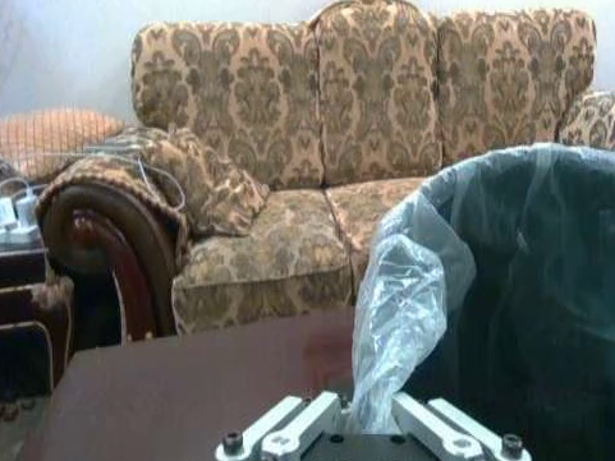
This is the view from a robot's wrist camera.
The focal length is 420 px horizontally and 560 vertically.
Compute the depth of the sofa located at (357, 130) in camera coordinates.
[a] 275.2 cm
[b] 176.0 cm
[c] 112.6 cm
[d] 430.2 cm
[b]
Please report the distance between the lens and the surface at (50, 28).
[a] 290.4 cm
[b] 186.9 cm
[b]
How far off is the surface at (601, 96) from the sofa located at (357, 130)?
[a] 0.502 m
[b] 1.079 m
[b]
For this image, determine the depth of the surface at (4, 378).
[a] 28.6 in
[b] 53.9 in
[b]
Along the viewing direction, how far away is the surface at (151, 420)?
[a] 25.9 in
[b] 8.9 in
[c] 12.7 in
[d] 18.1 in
[a]
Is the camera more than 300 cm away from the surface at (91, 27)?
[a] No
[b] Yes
[a]
